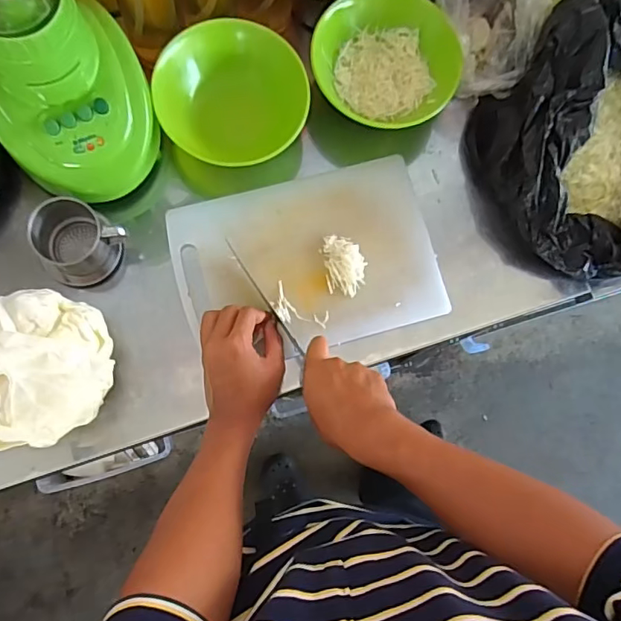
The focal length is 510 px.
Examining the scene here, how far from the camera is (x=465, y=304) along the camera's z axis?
629 millimetres

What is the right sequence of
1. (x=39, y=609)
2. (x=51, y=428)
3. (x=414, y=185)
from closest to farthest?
(x=51, y=428)
(x=414, y=185)
(x=39, y=609)

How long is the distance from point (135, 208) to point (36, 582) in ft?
3.54

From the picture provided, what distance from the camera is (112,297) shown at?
61.6 centimetres

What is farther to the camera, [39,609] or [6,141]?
[39,609]

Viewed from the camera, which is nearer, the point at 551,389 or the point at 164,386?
the point at 164,386

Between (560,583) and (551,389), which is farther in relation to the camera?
(551,389)

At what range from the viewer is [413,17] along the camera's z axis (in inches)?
24.74

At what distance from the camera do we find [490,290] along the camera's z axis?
0.64m

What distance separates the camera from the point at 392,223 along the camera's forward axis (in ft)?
2.10

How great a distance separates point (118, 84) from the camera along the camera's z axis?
0.57 metres

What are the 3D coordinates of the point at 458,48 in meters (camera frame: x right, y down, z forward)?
(0.168, -0.292, 0.625)

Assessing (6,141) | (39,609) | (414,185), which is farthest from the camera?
(39,609)

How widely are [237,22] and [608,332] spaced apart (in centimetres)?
130.1

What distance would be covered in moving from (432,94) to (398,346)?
302mm

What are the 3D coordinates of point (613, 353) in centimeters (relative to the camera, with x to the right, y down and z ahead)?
(85.2, 12.6, 143.2)

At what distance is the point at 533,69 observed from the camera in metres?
0.61

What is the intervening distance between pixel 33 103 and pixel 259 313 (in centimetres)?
31.3

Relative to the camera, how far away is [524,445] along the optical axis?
1.39 metres

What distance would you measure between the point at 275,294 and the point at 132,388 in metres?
0.20

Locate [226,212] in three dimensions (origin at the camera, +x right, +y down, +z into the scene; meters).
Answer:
(-0.099, -0.112, 0.624)

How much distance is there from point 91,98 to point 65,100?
2.8cm

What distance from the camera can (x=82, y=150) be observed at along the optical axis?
0.56m
